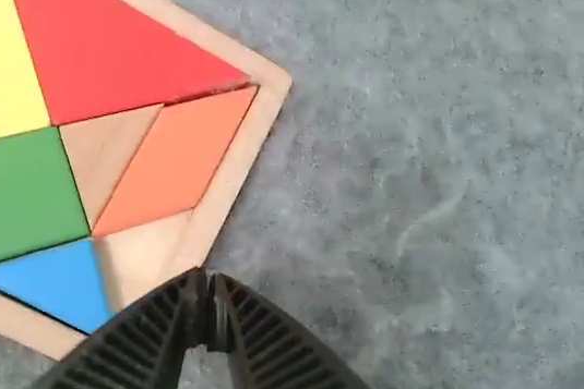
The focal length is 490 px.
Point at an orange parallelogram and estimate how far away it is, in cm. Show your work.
Position in the image: (181, 158)
Endpoints: (141, 142), (209, 182)
Size in the image = √((209 − 141)² + (182 − 142)²) = 79 px
Actual size ≈ 2.5 cm
Depth = focal length × actual size ÷ size in the image = 490 × 2.5 ÷ 79 = 15.5 cm
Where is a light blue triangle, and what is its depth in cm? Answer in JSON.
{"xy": [55, 284], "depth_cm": 14.9}
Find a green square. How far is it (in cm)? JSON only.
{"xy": [11, 191], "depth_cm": 14.9}
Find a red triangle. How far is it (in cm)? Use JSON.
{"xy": [105, 44], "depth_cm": 16.2}
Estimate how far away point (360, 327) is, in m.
0.18
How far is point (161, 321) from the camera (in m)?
0.11
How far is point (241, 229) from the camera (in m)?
0.17
